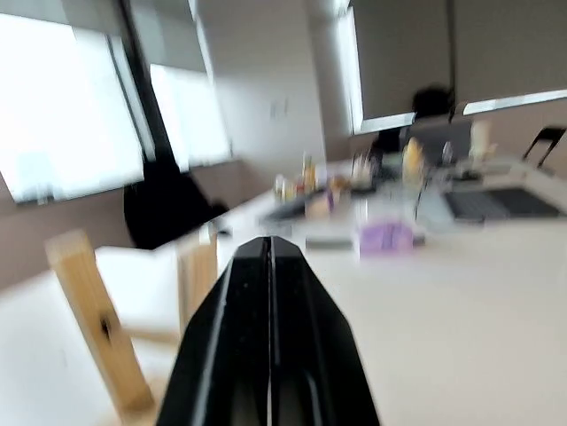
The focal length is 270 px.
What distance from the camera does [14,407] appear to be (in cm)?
37.1

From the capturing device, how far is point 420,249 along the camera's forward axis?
629mm

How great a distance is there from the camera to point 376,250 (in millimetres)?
616

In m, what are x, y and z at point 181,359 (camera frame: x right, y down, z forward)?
(-0.020, 0.029, 0.059)

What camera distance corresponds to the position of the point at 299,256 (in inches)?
3.14

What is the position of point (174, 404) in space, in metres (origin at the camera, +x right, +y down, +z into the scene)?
(-0.019, 0.034, 0.052)

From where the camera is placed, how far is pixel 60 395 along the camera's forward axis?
15.30 inches

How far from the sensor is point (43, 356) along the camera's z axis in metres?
0.483

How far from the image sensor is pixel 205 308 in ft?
0.216

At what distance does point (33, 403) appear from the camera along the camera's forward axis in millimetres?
377

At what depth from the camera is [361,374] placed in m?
0.056
